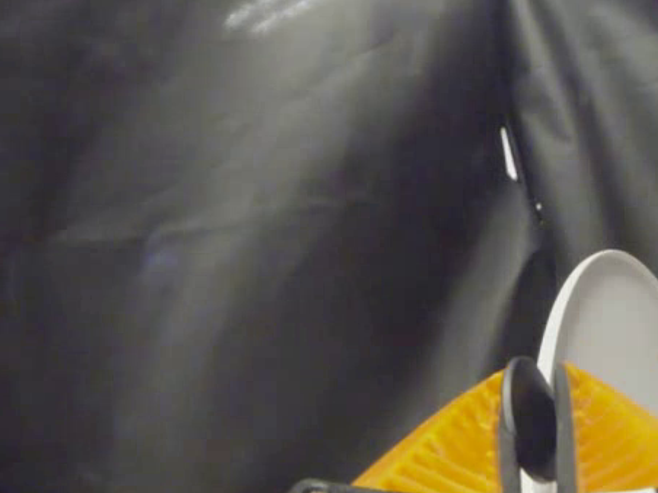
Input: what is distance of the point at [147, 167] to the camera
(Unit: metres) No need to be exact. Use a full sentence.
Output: From the lens, the point at [147, 167] is about 0.42 metres away.
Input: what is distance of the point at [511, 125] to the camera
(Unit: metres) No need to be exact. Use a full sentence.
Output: From the lens, the point at [511, 125] is about 0.62 metres away.
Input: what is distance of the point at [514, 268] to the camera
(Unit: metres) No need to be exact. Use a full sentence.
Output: From the lens, the point at [514, 268] is about 0.56 metres away.
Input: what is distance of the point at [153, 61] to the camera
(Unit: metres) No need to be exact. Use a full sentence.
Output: From the lens, the point at [153, 61] is about 0.42 metres away.
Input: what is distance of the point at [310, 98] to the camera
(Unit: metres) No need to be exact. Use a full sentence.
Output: From the lens, the point at [310, 98] is about 0.46 metres away.
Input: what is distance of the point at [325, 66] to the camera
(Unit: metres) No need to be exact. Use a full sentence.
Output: From the lens, the point at [325, 66] is about 0.47 metres away.
